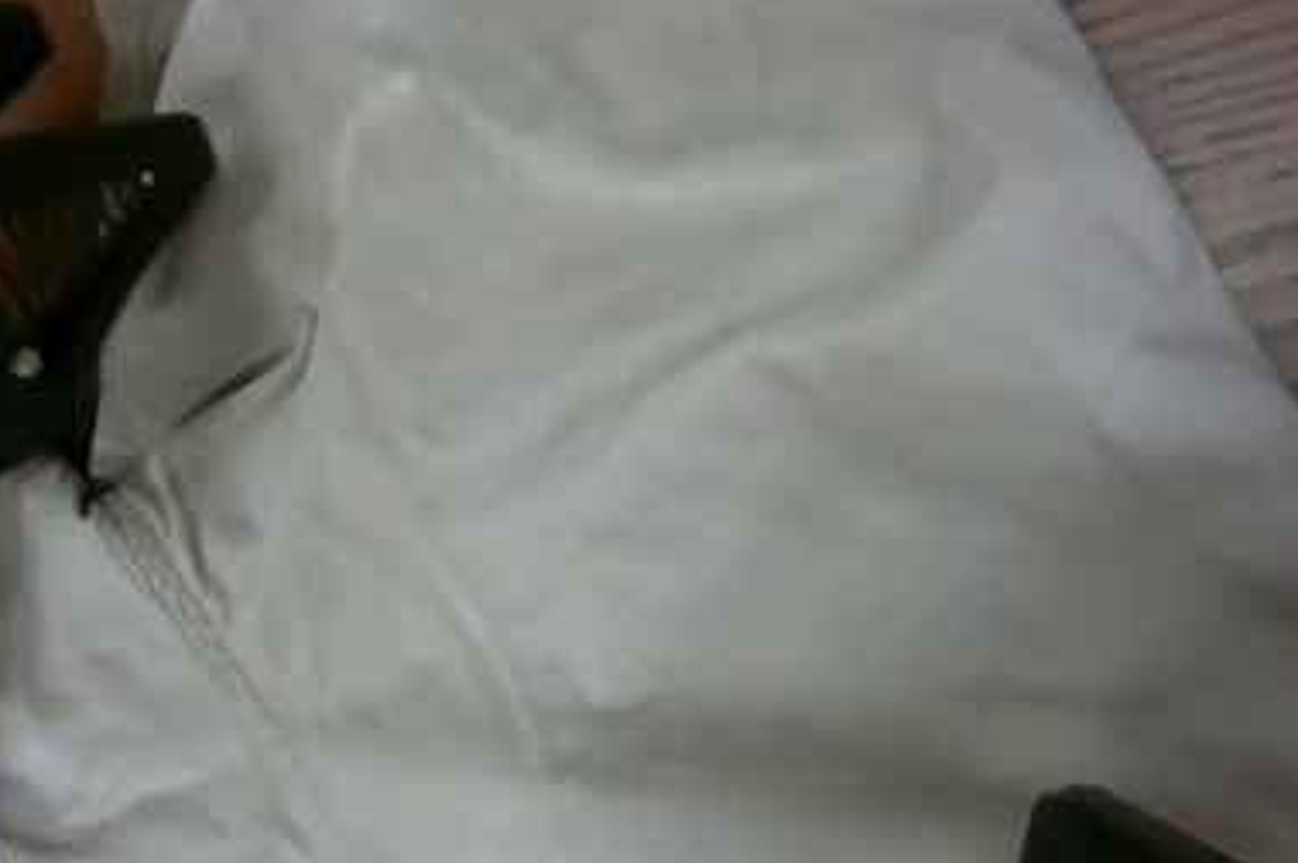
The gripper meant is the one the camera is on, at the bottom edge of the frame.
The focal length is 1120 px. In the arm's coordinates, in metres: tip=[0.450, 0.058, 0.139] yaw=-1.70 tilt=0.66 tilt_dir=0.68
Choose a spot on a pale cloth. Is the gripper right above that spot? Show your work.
Pale cloth: pixel (758, 515)
Where the gripper would land: (861, 616)
Offset right in the picture ~ -0.021 m
Offset up in the picture ~ 0.019 m
Picture right, in the arm's axes = (cos(yaw), sin(yaw)) = (cos(-1.70), sin(-1.70)) = (-0.129, -0.992)
Picture up, in the arm's axes = (-sin(yaw), cos(yaw)) = (0.992, -0.129)
Move = offset right * picture right + offset up * picture up = -0.021 * (-0.129, -0.992) + 0.019 * (0.992, -0.129) = (0.022, 0.018) m
Goal = tip + move = (0.450, 0.058) + (0.022, 0.018) = (0.472, 0.076) m
Length of the move = sqrt(0.022**2 + 0.018**2) = 0.028 m
Lined up (within 0.02 m)? 0.028 >= 0.02, so no
